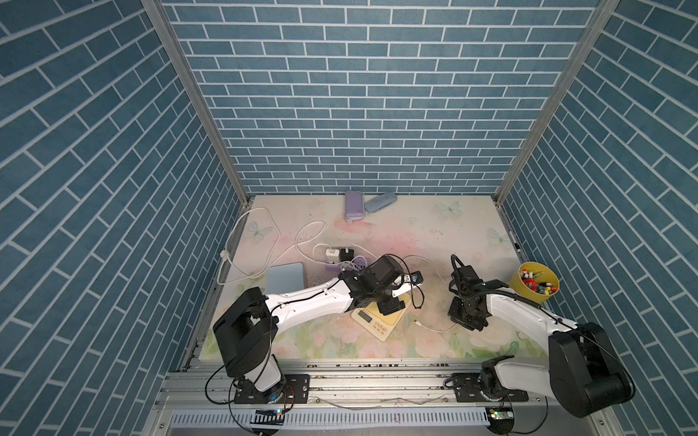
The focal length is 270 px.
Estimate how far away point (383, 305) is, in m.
0.738
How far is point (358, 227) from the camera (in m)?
1.127
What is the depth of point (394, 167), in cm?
113.8
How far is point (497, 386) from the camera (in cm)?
65.1
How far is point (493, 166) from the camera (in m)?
1.145
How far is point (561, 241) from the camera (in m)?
0.894
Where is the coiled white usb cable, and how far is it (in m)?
(331, 249), 0.925 m
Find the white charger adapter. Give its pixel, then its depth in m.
(333, 255), 0.939 m
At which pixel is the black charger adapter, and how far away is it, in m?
(345, 256), 0.950 m
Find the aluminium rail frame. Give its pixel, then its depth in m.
(420, 390), 0.767 m
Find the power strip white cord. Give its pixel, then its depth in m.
(272, 259), 1.017 m
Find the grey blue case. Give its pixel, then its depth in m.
(384, 200), 1.198 m
